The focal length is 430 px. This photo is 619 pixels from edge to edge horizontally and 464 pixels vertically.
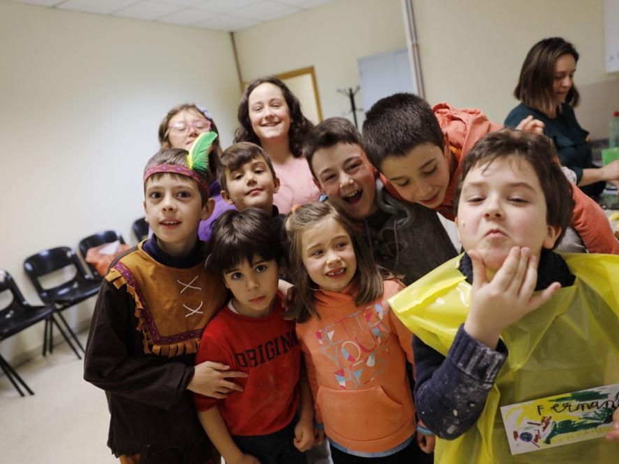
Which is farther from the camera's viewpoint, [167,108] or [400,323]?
[167,108]

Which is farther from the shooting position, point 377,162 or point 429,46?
point 429,46

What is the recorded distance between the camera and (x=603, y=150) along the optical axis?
281 centimetres

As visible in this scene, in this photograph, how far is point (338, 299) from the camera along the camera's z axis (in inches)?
46.7

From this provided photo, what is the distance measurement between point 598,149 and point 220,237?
3.25 metres

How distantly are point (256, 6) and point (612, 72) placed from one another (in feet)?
13.3

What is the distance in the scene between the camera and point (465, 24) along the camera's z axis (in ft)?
10.7

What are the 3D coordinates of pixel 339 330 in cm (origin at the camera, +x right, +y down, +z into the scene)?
(8, 27, 118)

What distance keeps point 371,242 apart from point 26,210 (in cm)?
386

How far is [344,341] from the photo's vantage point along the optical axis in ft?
3.84

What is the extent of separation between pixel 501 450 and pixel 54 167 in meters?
4.57

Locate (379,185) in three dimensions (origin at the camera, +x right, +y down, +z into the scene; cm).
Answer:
(22, -15, 137)

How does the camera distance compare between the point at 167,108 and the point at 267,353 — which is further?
the point at 167,108

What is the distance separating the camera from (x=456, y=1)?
323 cm

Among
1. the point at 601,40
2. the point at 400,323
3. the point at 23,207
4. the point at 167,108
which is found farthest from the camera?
the point at 167,108

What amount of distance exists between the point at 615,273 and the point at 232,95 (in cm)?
649

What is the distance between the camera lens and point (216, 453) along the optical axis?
4.70 ft

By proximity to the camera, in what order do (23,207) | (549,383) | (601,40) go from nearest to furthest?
(549,383) < (601,40) < (23,207)

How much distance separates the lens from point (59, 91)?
427 centimetres

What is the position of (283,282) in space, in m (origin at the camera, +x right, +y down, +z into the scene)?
(-0.09, 0.17, 1.42)

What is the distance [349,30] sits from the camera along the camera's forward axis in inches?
220

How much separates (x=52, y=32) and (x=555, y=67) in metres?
4.44

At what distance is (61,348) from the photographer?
13.4 feet
